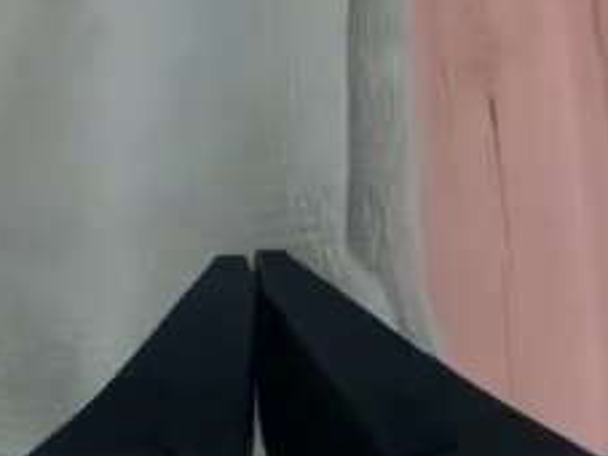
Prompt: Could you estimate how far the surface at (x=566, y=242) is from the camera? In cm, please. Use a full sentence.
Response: The depth of the surface at (x=566, y=242) is 21.5 cm.

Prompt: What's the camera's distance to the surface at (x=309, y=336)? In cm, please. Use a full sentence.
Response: The surface at (x=309, y=336) is at a depth of 8.2 cm.

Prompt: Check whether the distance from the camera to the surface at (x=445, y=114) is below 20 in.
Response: Yes.

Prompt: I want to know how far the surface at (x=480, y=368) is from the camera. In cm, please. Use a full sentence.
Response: The surface at (x=480, y=368) lies at roughly 20.2 cm from the camera.

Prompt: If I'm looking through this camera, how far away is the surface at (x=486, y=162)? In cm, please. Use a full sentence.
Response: From the lens, the surface at (x=486, y=162) is about 21.8 cm away.

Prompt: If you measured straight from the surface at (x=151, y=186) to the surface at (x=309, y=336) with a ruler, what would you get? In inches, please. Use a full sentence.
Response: The segment joining the surface at (x=151, y=186) and the surface at (x=309, y=336) has a length of 3.1 in.

